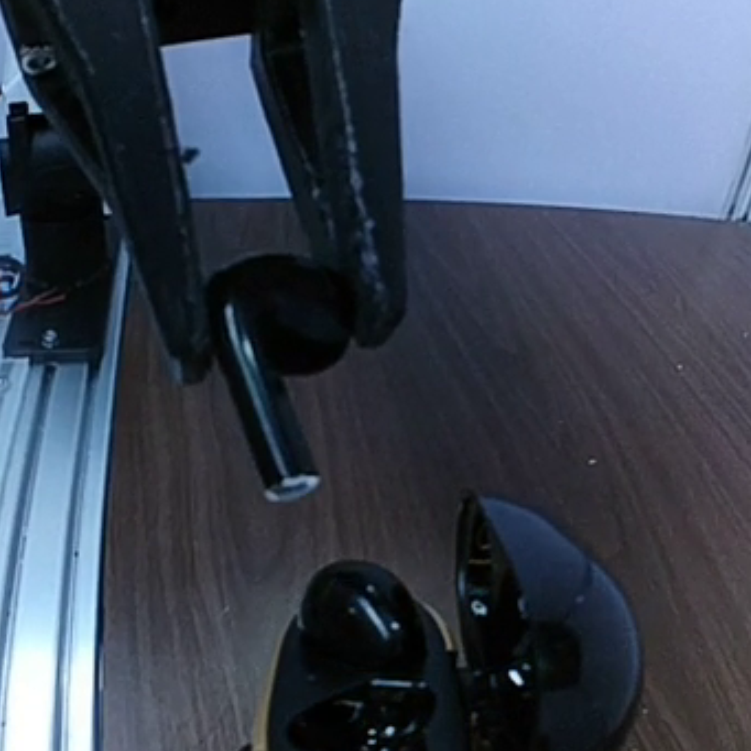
(1) Suppose the camera were aimed squarely at the glossy black earbud at (357, 619). Which way, left or right, should it pan to center the lid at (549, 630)?
Solution: right
(2) To bring the lid to the middle of the view, should the viewport pan right or left?
Solution: right
